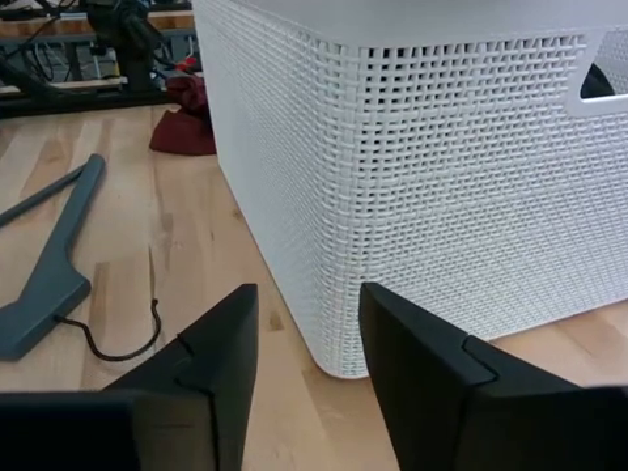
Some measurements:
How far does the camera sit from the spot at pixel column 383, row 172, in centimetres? The spot at pixel column 383, row 172 has a depth from the camera of 17.1cm.
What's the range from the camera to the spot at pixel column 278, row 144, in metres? The spot at pixel column 278, row 144 has a depth from the camera of 0.230m.
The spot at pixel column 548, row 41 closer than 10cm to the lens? no
